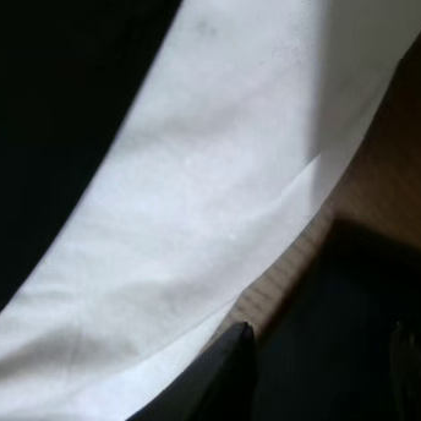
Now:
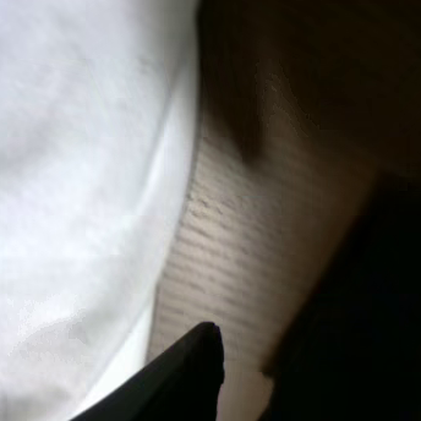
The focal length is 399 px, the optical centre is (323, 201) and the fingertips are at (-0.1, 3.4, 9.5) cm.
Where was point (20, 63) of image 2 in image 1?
[238, 50]
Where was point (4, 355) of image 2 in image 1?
[95, 295]
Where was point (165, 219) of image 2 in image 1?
[292, 223]
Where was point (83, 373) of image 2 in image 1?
[157, 337]
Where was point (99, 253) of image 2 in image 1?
[219, 233]
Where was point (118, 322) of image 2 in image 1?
[209, 300]
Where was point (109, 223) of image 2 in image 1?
[241, 210]
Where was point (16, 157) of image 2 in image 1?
[195, 127]
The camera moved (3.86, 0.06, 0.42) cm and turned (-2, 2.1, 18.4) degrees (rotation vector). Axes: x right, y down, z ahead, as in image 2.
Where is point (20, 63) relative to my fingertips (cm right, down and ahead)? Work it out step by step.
In image 1: (238, 50)
Lens distortion: small
Corrected for the turn = (238, 50) rotated by (2, -2.1, -18.4) degrees = (175, 70)
Parallax in x = 175 - 20 = 155 px
Pixels from centre = 175 - 323 = -148 px
Depth = (focal length * move right - pixels from centre * move ahead) / parallax = (399 * 3.86 - (-148) * 0.42) / 155 = (1540.14 - (-62.16)) / 155 = 1602.3 / 155 = 10.3 cm
Right of the camera ~ -8.0 cm
Down from the camera ~ -3.6 cm
Offset = (right, down, depth) - fingertips = (-8.0, -3.6, 10.3) - (-0.1, 3.4, 9.5) = (-7.9, -7.0, 0.8) cm
Between the fingers? no
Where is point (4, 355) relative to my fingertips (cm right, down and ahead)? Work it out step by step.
In image 1: (95, 295)
Lens distortion: small
Corrected for the turn = (95, 295) rotated by (2, -2.1, -18.4) degrees = (118, 352)
Parallax in x = 118 - 4 = 114 px
Pixels from centre = 118 - 323 = -205 px
Depth = (focal length * move right - pixels from centre * move ahead) / parallax = (399 * 3.86 - (-205) * 0.42) / 114 = (1540.14 - (-86.1)) / 114 = 1626.24 / 114 = 14.3 cm
Right of the camera ~ -11.6 cm
Down from the camera ~ 5.6 cm
Offset = (right, down, depth) - fingertips = (-11.6, 5.6, 14.3) - (-0.1, 3.4, 9.5) = (-11.5, 2.2, 4.8) cm
Between the fingers? no
